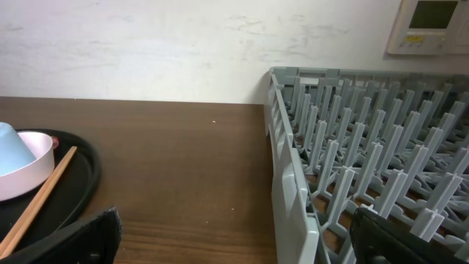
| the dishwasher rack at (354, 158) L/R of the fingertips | right |
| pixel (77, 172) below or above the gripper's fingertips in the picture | above |
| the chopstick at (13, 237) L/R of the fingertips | left |
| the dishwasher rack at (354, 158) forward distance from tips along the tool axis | 24.3cm |
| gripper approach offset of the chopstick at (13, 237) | 11.7cm |
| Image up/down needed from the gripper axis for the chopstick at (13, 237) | down |
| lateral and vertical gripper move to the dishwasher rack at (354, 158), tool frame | 18.5cm right, 11.7cm down |
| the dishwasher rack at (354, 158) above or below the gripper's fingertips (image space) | above |
